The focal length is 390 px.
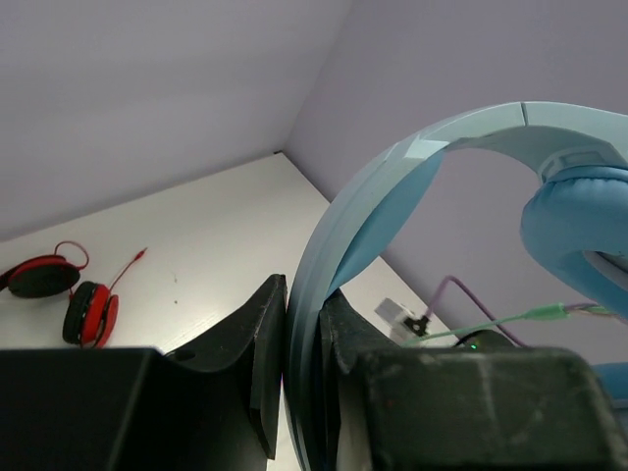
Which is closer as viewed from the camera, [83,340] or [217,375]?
[217,375]

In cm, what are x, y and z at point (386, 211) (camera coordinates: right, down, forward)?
(2.2, -0.9, 12.2)

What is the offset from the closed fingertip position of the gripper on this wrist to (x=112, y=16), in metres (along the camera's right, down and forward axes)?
(-0.243, -0.290, 0.313)

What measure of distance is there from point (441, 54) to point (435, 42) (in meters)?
0.024

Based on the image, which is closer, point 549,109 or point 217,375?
point 217,375

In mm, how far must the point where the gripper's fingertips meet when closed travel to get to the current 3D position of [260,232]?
697

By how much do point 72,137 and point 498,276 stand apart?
0.809 metres

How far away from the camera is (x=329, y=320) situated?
9.7 centimetres

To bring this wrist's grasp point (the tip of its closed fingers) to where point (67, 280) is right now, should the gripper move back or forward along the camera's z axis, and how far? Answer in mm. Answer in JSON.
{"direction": "forward", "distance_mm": 408}

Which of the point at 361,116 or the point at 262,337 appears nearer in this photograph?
the point at 262,337

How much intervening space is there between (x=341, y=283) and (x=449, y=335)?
828mm

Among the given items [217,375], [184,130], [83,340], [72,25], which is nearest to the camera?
[217,375]

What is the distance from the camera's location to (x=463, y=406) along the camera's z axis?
3.0 cm

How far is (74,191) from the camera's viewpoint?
62.8cm

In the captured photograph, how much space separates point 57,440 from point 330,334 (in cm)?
6.3

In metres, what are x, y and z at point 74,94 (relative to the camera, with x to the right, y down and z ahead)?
(-0.322, -0.194, 0.504)

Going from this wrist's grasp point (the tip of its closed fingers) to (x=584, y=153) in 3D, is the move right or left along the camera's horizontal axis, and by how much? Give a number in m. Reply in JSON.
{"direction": "right", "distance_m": 0.099}

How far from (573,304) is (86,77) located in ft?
2.908

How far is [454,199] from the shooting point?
800 mm

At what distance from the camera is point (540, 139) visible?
0.132 m

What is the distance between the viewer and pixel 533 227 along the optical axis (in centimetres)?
15.8

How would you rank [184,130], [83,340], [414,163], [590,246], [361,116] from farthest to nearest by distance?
[361,116], [184,130], [83,340], [590,246], [414,163]

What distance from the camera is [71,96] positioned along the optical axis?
503 mm

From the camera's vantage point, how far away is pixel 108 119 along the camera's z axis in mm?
570

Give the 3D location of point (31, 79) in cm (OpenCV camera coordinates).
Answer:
(-33.9, -19.2, 45.2)

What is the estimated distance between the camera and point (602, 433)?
0.029 metres

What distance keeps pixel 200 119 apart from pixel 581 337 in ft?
2.768
